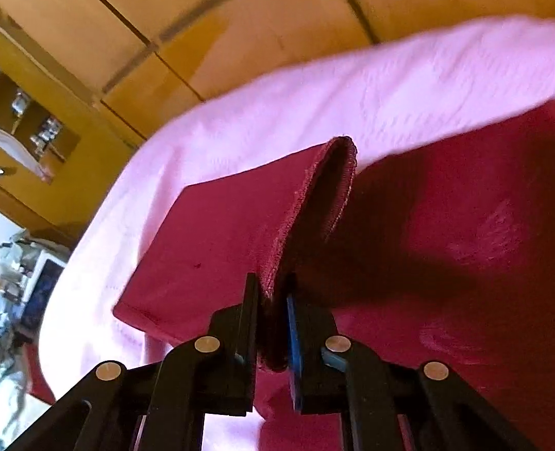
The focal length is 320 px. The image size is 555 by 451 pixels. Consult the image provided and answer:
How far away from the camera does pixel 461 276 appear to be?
6.28 inches

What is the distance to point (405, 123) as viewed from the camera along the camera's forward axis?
24.7cm

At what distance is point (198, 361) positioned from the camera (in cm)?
7.1

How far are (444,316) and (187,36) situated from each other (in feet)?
1.680

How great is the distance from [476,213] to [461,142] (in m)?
0.060

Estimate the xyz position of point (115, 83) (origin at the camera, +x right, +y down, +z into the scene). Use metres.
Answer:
(-0.390, -0.336, 0.631)

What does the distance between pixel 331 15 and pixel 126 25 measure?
37.5 centimetres

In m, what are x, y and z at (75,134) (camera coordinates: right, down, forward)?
(-1.345, -0.585, 1.730)

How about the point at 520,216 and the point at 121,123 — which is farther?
the point at 121,123

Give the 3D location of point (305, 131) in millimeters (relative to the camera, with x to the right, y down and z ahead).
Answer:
(30, -100, 325)

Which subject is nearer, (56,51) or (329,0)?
(329,0)

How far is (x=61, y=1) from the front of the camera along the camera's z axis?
1.305 ft

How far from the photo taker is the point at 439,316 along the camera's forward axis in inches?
6.23

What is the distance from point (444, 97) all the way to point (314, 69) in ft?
0.606

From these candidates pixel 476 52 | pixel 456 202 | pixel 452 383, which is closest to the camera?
pixel 452 383

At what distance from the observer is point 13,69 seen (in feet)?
4.215

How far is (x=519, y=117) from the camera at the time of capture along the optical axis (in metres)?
0.170

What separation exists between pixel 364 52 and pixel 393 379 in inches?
13.80

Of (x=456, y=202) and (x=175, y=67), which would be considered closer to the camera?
(x=456, y=202)

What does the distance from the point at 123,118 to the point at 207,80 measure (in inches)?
15.85

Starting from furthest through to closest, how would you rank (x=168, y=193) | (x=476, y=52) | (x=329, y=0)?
(x=168, y=193)
(x=329, y=0)
(x=476, y=52)

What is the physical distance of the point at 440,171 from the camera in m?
0.196

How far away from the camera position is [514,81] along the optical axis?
185 mm
